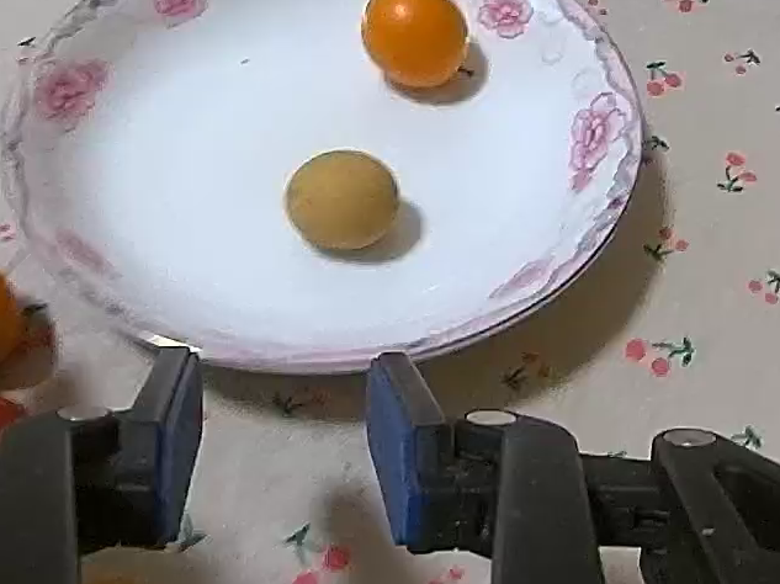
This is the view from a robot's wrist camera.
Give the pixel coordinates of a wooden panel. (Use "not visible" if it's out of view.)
not visible
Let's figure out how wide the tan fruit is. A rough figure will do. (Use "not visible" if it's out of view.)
Looks like 3 cm.
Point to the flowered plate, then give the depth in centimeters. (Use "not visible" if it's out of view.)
(89,93), 29 cm
